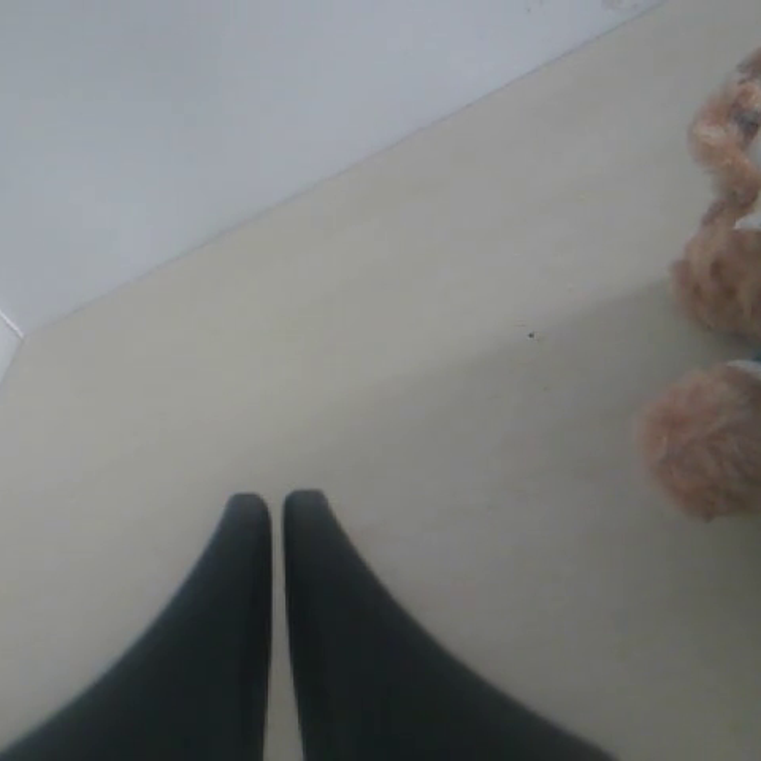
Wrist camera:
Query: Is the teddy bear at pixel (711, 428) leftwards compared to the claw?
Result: No.
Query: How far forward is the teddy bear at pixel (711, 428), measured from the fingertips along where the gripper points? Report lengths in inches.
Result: 4.3 inches.
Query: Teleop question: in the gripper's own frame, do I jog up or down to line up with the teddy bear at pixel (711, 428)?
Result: Down.
